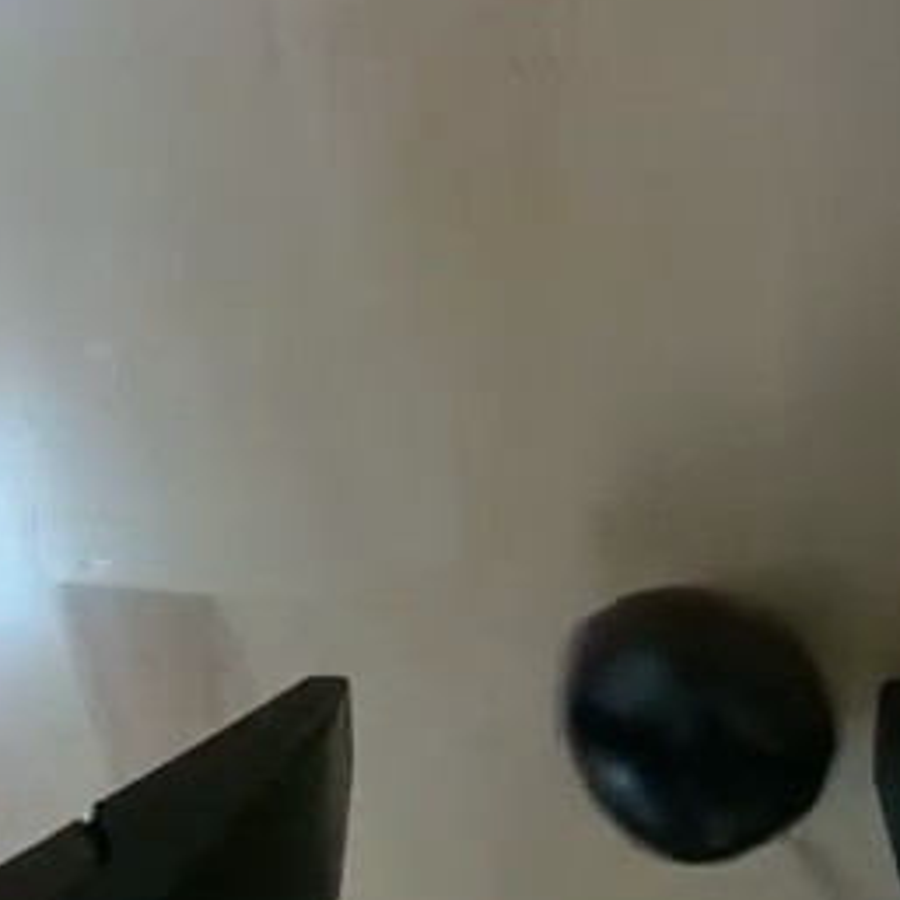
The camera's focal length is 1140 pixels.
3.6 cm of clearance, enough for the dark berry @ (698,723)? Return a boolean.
true
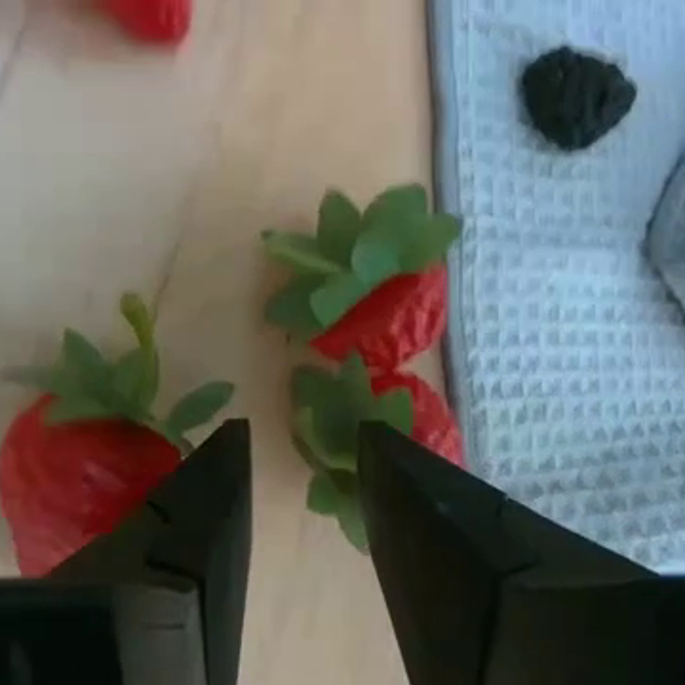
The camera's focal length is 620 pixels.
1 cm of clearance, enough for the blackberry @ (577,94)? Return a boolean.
false
